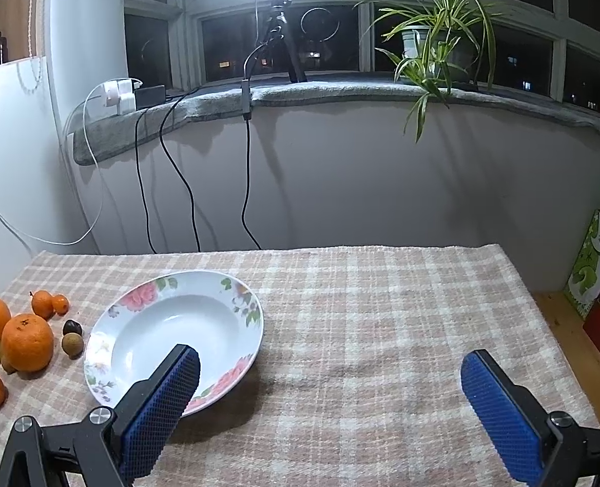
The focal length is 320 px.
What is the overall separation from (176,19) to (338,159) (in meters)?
1.049

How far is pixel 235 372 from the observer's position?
0.219 m

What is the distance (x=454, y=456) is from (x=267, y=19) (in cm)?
68.0

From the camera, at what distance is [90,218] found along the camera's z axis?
0.628 metres

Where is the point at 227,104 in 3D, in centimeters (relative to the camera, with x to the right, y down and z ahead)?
(-12.3, -22.9, 47.8)

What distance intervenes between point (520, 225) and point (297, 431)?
58.6 cm

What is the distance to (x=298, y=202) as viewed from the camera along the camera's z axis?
0.566m

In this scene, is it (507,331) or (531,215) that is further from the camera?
(531,215)

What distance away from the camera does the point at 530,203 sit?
1.643 ft

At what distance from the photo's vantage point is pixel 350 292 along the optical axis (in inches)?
12.89

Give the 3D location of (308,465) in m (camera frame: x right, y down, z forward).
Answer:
(0.002, 0.147, 0.173)

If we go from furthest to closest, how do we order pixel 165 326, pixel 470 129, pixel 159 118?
1. pixel 159 118
2. pixel 470 129
3. pixel 165 326

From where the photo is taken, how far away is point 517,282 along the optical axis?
0.987 feet

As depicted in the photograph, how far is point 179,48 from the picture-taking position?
1024 millimetres

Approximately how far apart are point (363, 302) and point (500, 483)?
0.217m

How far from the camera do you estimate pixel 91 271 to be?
0.404m

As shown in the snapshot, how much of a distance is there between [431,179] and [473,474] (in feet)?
1.538

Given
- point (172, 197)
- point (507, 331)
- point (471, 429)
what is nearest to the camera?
point (471, 429)

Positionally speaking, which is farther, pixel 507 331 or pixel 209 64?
pixel 209 64

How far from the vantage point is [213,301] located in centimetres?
30.5

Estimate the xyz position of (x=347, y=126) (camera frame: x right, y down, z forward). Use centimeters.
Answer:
(7.4, -19.0, 48.2)

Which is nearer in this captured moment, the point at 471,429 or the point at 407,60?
the point at 471,429

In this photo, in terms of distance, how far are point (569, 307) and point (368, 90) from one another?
69.4 centimetres
